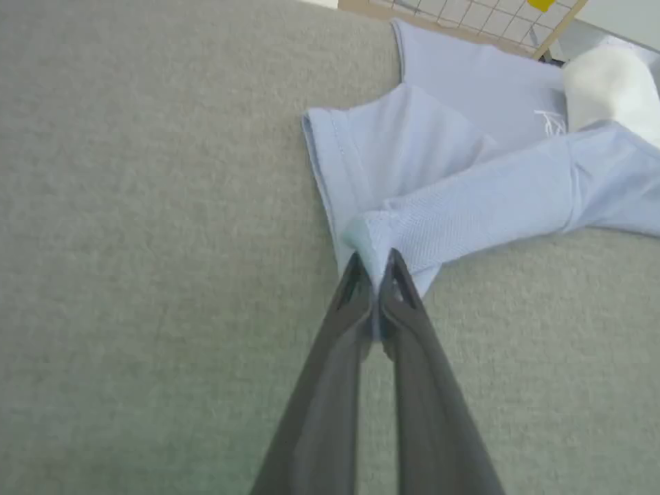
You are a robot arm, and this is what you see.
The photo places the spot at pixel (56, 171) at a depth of 136 millimeters.
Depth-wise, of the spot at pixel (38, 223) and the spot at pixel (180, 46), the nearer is the spot at pixel (38, 223).
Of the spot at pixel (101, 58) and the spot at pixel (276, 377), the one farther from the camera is the spot at pixel (101, 58).
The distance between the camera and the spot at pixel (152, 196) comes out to 137 millimeters.
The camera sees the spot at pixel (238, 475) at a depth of 110 millimeters.
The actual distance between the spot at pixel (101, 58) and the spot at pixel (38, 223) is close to 85 millimeters.
